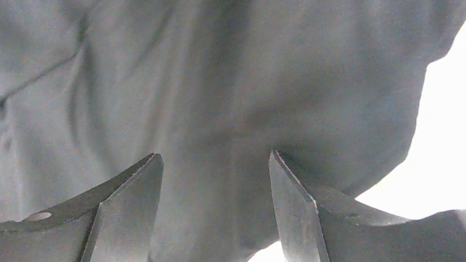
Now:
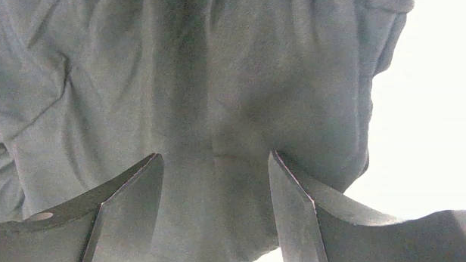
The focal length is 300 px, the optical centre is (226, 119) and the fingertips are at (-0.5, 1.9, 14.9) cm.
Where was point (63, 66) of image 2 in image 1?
[80, 22]
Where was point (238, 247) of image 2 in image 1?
[245, 235]
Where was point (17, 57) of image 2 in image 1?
[27, 8]
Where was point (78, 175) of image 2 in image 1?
[78, 148]
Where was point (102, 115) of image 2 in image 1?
[115, 81]
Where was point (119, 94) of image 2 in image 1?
[136, 60]
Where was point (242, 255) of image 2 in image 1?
[249, 243]
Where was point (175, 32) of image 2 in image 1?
out of view
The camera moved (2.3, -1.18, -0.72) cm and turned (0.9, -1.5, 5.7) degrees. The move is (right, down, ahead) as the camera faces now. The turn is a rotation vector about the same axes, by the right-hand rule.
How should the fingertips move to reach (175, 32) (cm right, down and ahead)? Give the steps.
Match in image 1: out of view, so can't triangulate
Estimated depth ≈ 16.4 cm
Right of the camera = (x - centre x) * depth / focal length = (175 - 226) * 16.4 / 300 = -2.8 cm
Down from the camera = (y - centre y) * depth / focal length = (32 - 119) * 16.4 / 300 = -4.8 cm
From the fingertips = (right, down, depth) - fingertips = (-2.8, -4.8, 16.4) - (-0.5, 1.9, 14.9) = (-2.3, -6.7, 1.5) cm
If I closed now, would that point be between the fingertips? no
